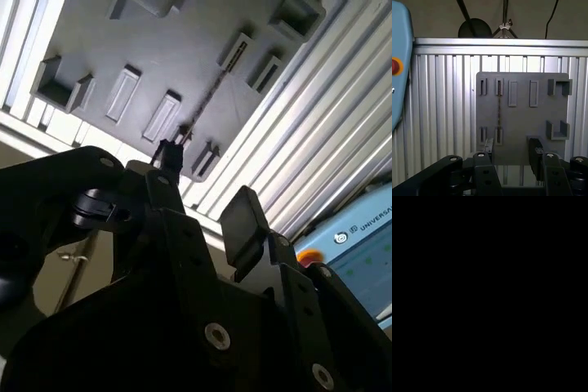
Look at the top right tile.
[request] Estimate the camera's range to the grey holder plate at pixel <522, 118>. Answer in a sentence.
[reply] The camera sees the grey holder plate at pixel <522, 118> at a depth of 0.361 metres.
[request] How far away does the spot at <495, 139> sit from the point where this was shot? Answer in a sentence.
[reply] The camera's distance to the spot at <495, 139> comes out to 0.351 metres.
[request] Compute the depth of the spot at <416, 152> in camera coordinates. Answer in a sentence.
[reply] From the lens, the spot at <416, 152> is about 0.389 metres away.
